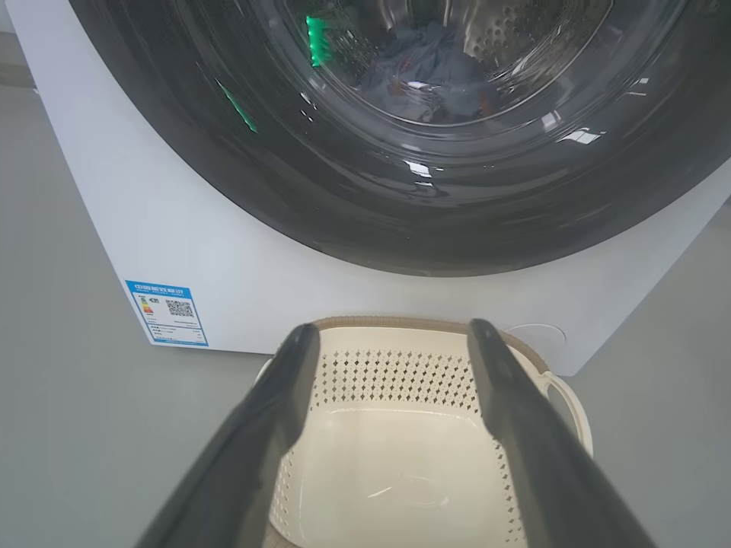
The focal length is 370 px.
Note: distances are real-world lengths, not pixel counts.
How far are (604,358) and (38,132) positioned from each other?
1163 millimetres

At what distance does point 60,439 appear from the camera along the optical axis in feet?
1.36

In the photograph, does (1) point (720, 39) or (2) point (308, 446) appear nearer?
(1) point (720, 39)

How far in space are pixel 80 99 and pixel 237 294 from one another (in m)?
0.22

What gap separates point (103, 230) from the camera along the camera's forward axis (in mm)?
373

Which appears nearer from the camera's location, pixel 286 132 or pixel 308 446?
pixel 286 132

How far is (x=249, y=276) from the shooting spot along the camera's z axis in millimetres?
405

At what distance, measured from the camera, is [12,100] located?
84.4cm

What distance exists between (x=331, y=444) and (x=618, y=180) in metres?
0.40

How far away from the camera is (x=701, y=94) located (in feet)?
0.71

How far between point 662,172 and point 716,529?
44.0 centimetres

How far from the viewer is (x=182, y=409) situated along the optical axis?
452mm

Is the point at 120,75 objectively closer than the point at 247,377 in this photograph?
Yes

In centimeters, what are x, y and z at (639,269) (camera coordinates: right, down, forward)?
(29.4, -0.4, 36.9)

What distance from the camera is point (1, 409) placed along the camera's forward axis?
42.9cm

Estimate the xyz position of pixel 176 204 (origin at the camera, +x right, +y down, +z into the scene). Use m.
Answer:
(-0.168, -0.062, 0.347)

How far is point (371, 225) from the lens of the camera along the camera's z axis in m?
0.31
